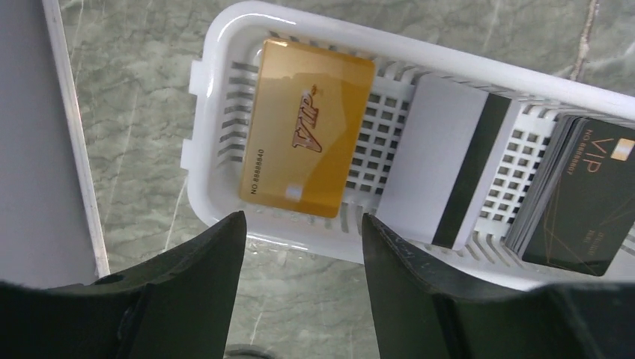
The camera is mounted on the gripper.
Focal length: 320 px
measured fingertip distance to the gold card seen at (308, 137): 2 inches
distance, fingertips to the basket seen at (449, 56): 4 inches
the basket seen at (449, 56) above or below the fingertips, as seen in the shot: above
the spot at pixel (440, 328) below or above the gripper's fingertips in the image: below
